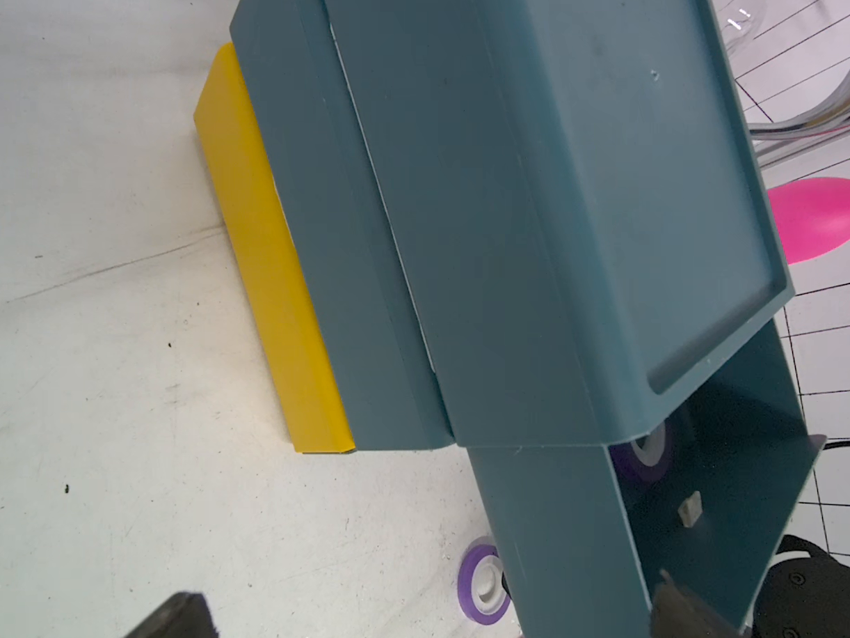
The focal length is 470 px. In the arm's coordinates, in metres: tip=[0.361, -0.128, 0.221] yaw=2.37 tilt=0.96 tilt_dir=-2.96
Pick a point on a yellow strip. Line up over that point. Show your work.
Yellow strip: at (224, 115)
Spot straight below the gripper: (168, 526)
Error right in the image: about -0.010 m (measured parallel to the ground, though from here the point appears right of the landing spot)
Error up in the image: about 0.192 m
Image right, in the arm's axes = (cos(yaw), sin(yaw)) = (cos(2.37), sin(2.37)) = (-0.717, 0.697)
Image up, in the arm's axes = (-sin(yaw), cos(yaw)) = (-0.697, -0.717)
Move = error right * image right + error up * image up = -0.010 * (-0.717, 0.697) + 0.192 * (-0.697, -0.717) = (-0.127, -0.145) m
Goal = tip + move = (0.361, -0.128) + (-0.127, -0.145) = (0.234, -0.273) m
Distance to move = sqrt((-0.127)^2 + (-0.145)^2) = 0.193 m
Lined up already (within 0.02 m)? 0.193 >= 0.02, so no
